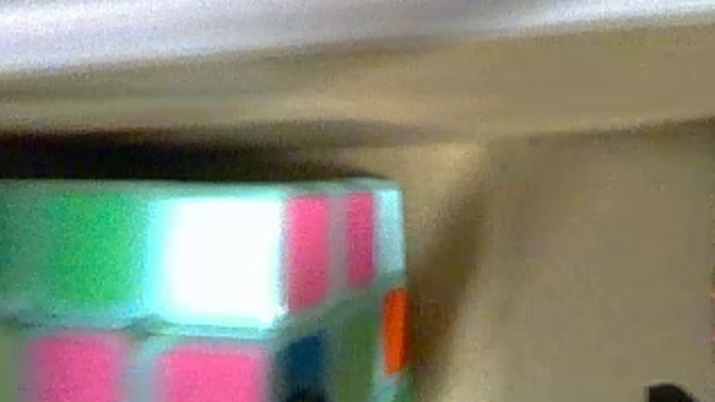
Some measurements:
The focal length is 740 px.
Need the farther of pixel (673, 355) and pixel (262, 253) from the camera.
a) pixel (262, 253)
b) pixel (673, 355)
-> b)
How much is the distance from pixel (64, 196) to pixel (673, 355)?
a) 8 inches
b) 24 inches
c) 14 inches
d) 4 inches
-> d)
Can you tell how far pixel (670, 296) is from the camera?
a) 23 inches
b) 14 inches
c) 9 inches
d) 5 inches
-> d)
